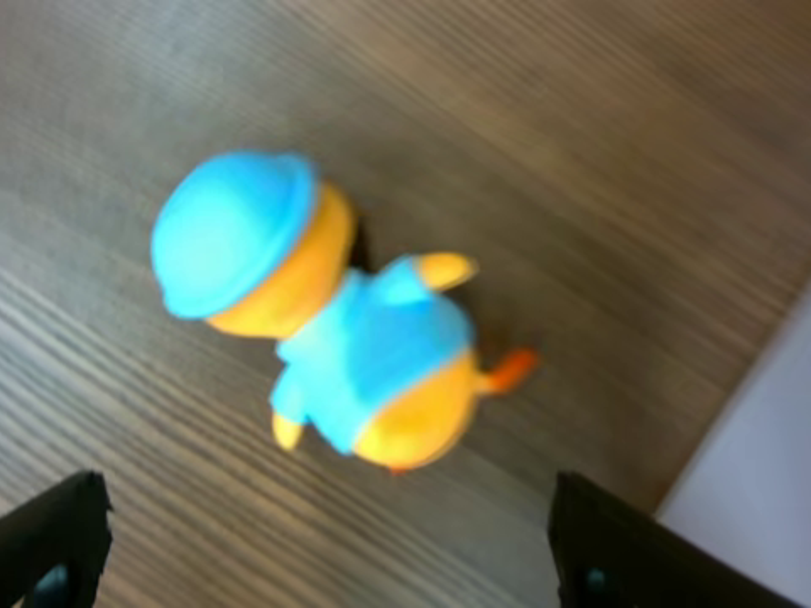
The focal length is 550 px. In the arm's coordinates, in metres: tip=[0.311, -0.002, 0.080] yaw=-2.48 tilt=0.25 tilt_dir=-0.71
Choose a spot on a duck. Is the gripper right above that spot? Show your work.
Duck: pixel (382, 382)
Going straight down, the gripper lands at: (337, 395)
Gap right in the picture ≈ 0.012 m
Gap up in the picture ≈ 0.004 m
Picture right, in the arm's axes = (cos(yaw), sin(yaw)) = (cos(-2.48), sin(-2.48)) = (-0.789, -0.614)
Picture up, in the arm's axes = (-sin(yaw), cos(yaw)) = (0.614, -0.789)
Move = gap right * picture right + gap up * picture up = 0.012 * (-0.789, -0.614) + 0.004 * (0.614, -0.789) = (-0.007, -0.011) m
Goal = tip + move = (0.311, -0.002) + (-0.007, -0.011) = (0.304, -0.013) m
Length of the move = sqrt((-0.007)^2 + (-0.011)^2) = 0.013 m
Lined up (within 0.02 m)? 0.013 < 0.02, so yes
